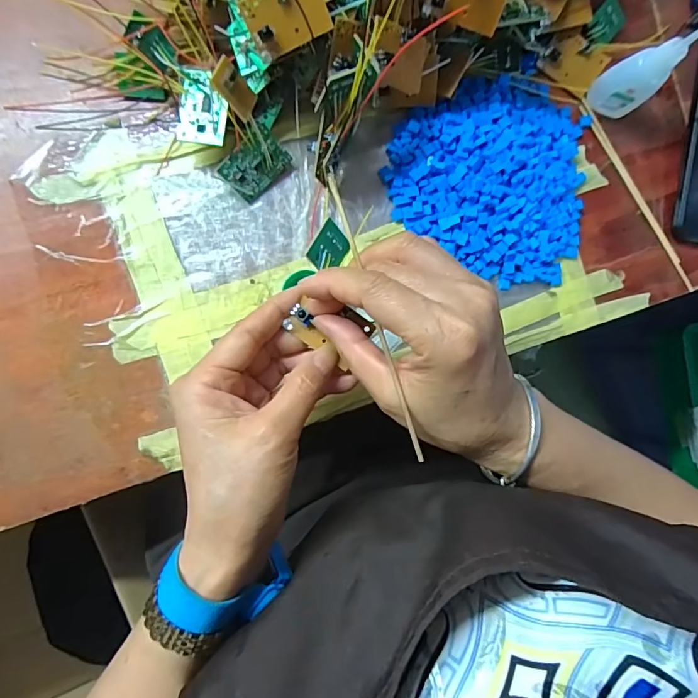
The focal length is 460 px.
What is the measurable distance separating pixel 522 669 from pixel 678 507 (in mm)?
169

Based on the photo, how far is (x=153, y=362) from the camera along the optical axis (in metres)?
0.309

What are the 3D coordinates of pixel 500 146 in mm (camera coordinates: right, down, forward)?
(105, -140, 318)

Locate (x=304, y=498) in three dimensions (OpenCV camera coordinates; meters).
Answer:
(-0.035, 0.117, 0.362)

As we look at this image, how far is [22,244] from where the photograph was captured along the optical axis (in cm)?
30.1

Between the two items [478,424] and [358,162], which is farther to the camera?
[358,162]

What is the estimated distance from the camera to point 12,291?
0.977 ft

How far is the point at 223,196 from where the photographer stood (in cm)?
31.9

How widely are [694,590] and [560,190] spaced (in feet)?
0.880

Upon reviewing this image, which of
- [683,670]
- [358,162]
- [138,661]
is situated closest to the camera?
[683,670]

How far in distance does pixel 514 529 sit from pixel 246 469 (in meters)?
0.114

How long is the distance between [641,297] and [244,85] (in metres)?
0.323

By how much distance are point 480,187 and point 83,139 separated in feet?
0.886

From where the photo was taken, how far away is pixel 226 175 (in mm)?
304

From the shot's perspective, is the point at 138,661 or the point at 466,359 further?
the point at 138,661

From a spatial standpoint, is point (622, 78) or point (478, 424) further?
point (622, 78)

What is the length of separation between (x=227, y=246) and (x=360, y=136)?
125 millimetres

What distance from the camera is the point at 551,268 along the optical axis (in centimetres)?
34.3

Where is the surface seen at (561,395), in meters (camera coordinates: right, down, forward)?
(0.518, 0.113, 1.124)

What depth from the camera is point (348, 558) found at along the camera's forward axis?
23.2 cm

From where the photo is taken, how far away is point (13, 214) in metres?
0.301

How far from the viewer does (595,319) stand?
352 mm

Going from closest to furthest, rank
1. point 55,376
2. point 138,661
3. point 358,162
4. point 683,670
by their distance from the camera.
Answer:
point 683,670
point 138,661
point 55,376
point 358,162
